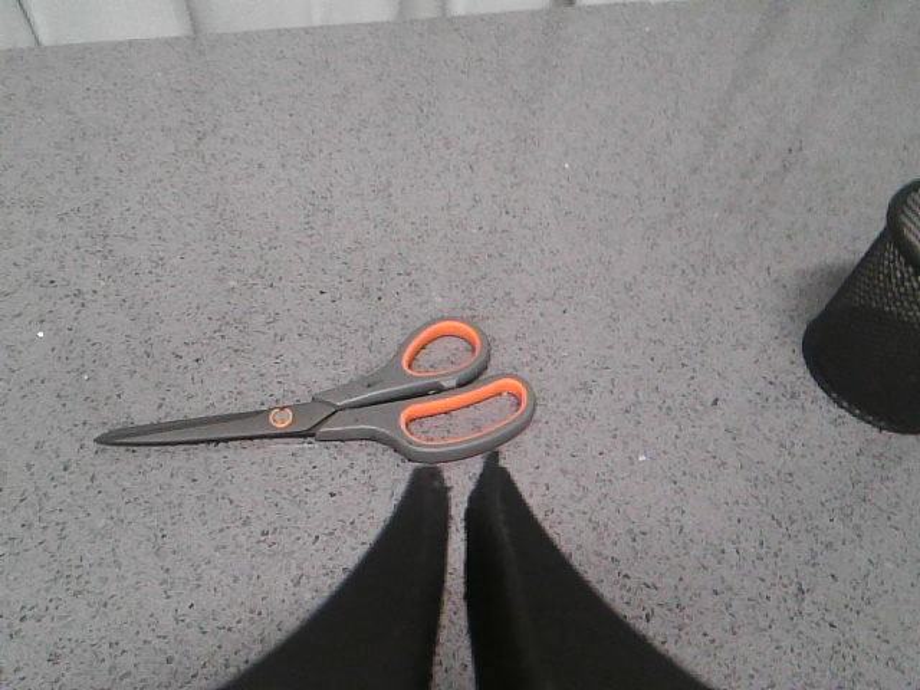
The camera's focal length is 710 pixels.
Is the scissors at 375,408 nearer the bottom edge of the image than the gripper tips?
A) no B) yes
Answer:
A)
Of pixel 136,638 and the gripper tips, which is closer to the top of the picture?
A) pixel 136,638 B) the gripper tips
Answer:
B)
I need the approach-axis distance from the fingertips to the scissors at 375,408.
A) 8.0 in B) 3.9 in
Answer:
A)
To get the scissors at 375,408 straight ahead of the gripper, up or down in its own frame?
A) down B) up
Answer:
A)
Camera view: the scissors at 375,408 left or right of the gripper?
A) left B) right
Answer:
A)
